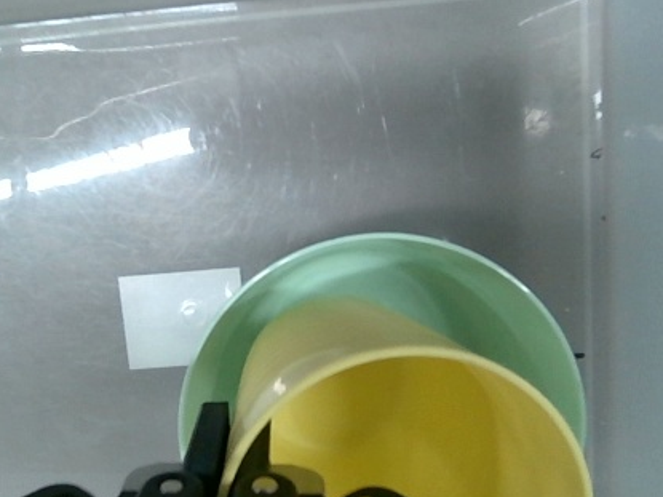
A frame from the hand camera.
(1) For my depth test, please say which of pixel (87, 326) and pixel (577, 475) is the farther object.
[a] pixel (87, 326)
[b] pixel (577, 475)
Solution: [a]
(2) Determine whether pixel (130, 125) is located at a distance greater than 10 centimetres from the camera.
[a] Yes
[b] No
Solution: [a]
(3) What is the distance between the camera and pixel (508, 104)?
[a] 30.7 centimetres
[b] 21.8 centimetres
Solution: [b]
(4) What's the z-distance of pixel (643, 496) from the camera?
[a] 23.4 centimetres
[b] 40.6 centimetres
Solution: [a]
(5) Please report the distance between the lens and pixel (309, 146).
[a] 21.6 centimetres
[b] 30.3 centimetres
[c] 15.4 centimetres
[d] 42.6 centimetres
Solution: [a]
